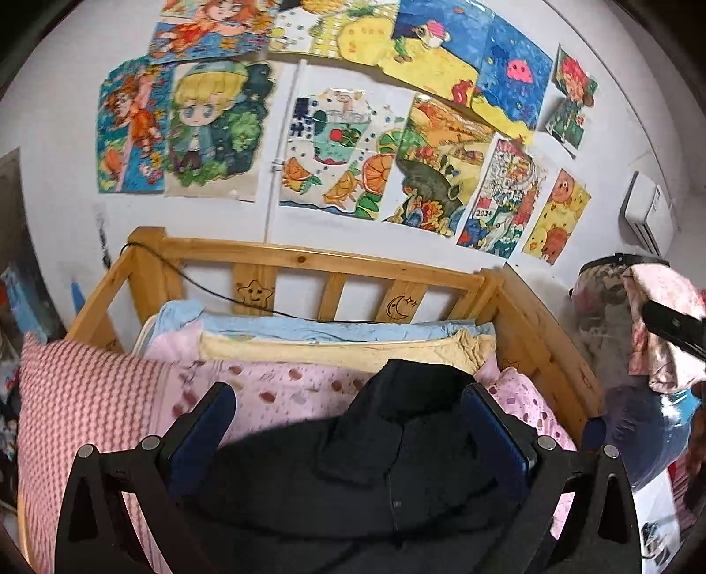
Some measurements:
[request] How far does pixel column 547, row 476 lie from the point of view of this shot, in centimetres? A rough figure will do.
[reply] about 5 cm
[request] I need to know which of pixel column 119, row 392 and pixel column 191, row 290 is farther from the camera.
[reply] pixel column 191, row 290
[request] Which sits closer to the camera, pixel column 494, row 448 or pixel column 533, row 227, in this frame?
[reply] pixel column 494, row 448
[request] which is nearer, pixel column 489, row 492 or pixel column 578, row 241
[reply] pixel column 489, row 492
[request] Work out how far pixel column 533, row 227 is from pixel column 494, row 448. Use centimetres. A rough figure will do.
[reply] about 97 cm
